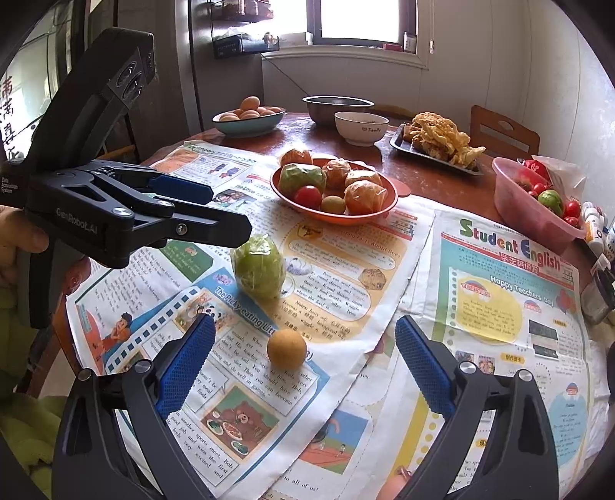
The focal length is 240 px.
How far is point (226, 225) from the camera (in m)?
0.11
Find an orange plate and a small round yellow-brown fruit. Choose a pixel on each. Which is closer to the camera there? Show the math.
Orange plate: at (361, 221), depth ≈ 22.3 cm
Small round yellow-brown fruit: at (286, 349), depth ≈ 13.4 cm
Depths: 13.4 < 22.3
Answer: small round yellow-brown fruit
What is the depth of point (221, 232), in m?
0.11
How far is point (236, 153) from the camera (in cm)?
40.4
